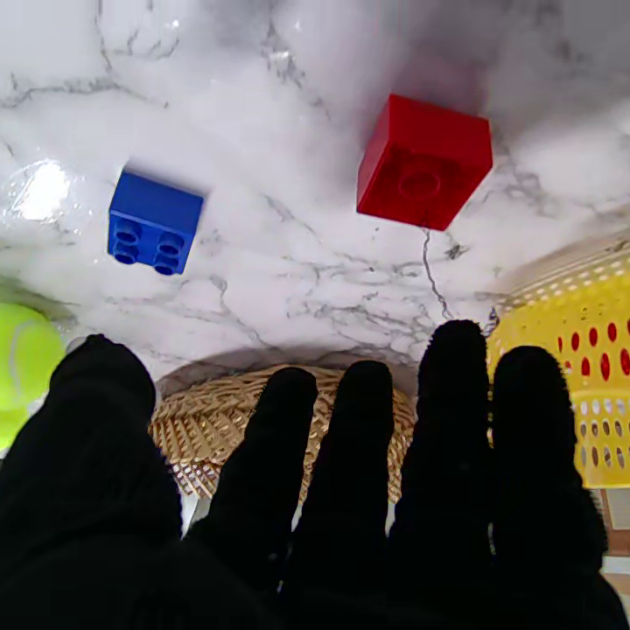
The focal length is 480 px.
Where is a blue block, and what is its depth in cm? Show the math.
Pixel: (152, 211)
Edges: (138, 262), (164, 183)
Apparent size = √((164 − 138)² + (262 − 183)²) = 83 px
True size ≈ 3.4 cm
Depth = focal length × true size ÷ apparent size = 480 × 3.4 ÷ 83 = 19.7 cm
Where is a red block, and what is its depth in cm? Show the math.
Pixel: (429, 154)
Edges: (410, 223), (441, 107)
Apparent size = √((441 − 410)² + (223 − 107)²) = 120 px
True size ≈ 3.6 cm
Depth = focal length × true size ÷ apparent size = 480 × 3.6 ÷ 120 = 14.4 cm
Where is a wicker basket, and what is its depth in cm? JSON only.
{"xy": [199, 421], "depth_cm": 33.4}
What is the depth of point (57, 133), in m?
0.167
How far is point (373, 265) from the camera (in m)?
0.225
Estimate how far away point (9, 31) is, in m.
0.134
